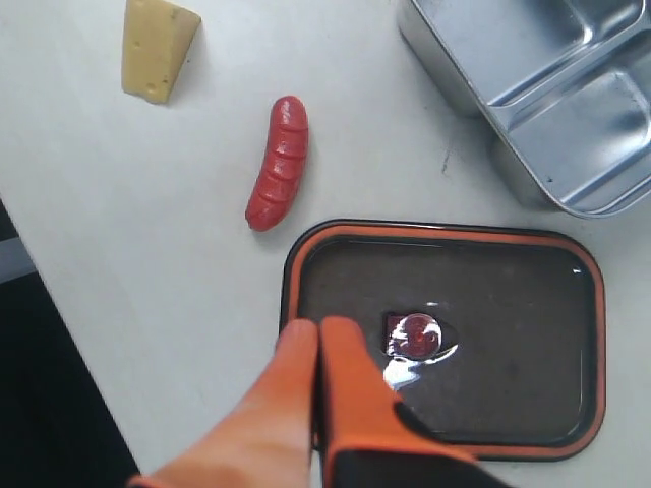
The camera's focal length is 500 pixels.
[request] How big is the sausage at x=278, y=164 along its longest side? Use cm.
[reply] 9.3 cm
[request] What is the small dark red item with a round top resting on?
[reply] the black tray with an orange rim
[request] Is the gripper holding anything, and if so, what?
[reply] The gripper does not appear to be holding anything.
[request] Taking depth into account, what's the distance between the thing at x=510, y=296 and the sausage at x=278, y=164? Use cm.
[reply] 18.7 cm
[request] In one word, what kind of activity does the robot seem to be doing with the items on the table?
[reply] Sorting
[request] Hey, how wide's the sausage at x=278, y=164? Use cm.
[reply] 2.9 cm
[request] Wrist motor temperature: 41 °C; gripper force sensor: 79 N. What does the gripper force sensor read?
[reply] 79 N
